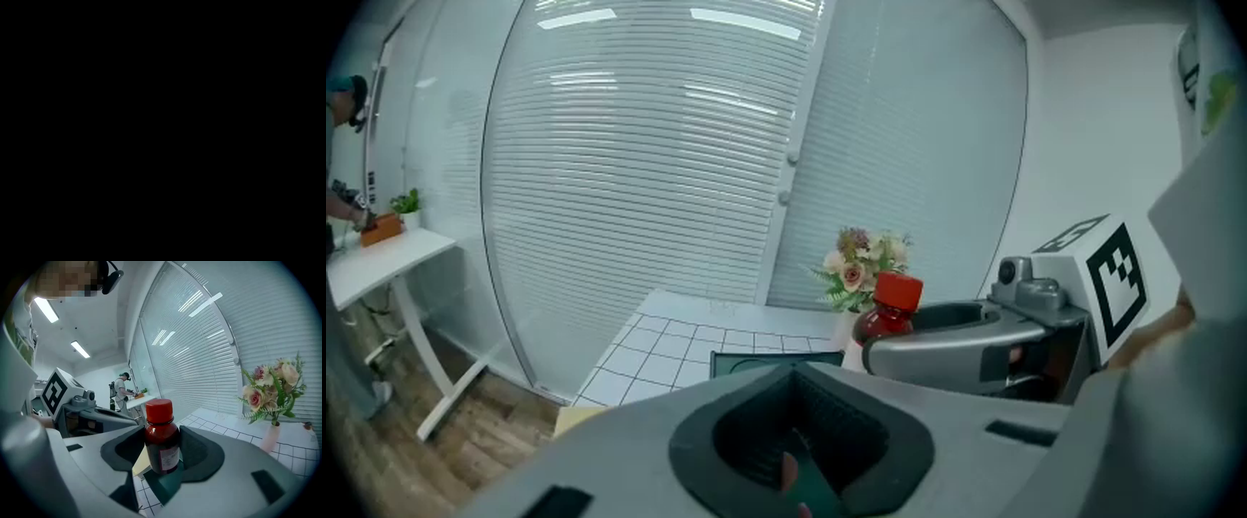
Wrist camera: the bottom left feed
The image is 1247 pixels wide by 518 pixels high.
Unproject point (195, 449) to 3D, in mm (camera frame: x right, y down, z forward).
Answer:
(37, 65, 66)

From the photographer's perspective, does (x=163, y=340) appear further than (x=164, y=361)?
No

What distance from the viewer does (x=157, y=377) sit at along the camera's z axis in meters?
1.27

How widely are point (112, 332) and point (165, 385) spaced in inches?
133.36

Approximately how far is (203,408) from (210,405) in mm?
65

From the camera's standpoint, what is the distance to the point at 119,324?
2.18 metres

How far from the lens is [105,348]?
3.22 meters

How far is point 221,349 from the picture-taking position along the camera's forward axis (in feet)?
1.18

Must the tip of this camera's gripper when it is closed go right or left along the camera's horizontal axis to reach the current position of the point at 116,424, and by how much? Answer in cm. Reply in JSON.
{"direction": "left", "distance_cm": 6.7}

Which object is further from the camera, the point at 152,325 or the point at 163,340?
the point at 152,325

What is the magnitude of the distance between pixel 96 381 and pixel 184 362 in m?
4.54

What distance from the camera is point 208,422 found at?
40.2 centimetres

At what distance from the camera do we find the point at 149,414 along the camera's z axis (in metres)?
0.10

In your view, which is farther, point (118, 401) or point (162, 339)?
point (118, 401)

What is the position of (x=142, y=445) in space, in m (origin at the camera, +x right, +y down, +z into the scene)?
(-0.029, 0.084, 0.095)

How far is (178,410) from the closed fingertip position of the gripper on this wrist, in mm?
914

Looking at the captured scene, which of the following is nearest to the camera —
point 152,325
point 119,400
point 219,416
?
point 219,416

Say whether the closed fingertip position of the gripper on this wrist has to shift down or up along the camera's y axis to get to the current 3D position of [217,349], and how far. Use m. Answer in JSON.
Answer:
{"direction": "up", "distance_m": 0.299}

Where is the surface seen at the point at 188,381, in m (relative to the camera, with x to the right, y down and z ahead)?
(0.251, -0.068, 0.689)

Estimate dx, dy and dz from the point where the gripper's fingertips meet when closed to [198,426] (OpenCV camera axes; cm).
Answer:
(22.8, 17.3, 29.8)

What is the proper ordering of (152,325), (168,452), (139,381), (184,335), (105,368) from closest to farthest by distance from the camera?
(168,452), (184,335), (152,325), (139,381), (105,368)

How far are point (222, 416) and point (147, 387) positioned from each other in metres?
1.71

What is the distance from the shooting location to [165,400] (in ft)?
0.33

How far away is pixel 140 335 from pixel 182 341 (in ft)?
4.03

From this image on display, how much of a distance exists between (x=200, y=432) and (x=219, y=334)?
547 millimetres

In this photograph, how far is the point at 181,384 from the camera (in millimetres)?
788

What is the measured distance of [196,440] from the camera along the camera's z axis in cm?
6.5
